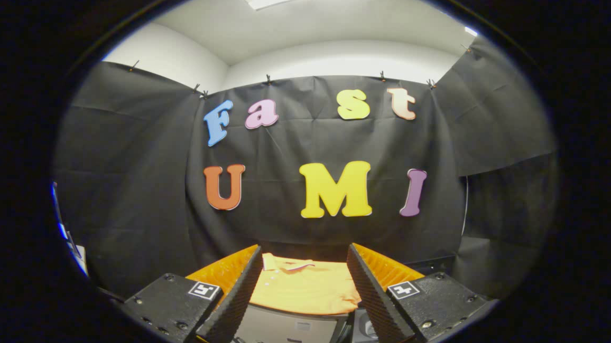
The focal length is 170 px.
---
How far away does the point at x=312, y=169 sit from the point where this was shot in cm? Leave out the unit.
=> 86.4
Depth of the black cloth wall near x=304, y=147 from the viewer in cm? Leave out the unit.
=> 88.9
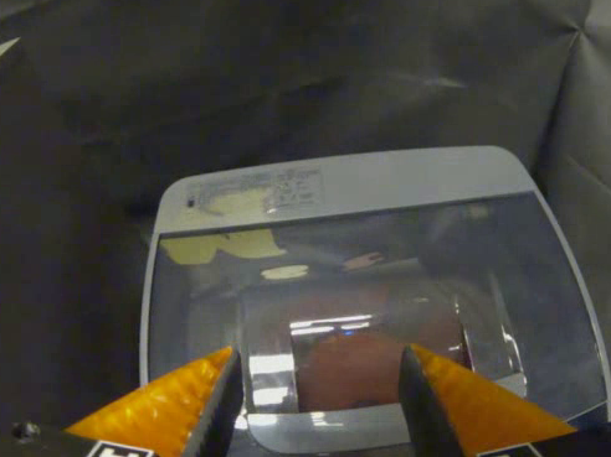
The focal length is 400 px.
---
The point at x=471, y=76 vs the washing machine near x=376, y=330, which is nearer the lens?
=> washing machine near x=376, y=330
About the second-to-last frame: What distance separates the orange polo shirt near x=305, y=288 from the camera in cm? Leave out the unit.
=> 31.5
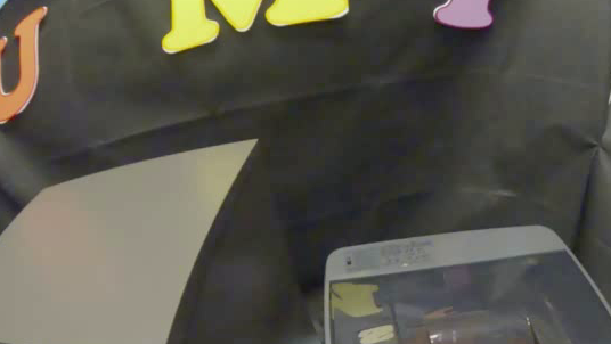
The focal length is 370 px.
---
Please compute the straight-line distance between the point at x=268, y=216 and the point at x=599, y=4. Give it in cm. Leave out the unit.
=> 76.5
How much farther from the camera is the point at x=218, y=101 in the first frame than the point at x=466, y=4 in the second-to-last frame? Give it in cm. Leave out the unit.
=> 59.3
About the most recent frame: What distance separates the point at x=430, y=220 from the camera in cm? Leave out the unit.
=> 94.2
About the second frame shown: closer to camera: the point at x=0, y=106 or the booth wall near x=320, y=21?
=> point at x=0, y=106
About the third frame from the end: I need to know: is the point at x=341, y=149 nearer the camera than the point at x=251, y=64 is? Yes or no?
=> yes
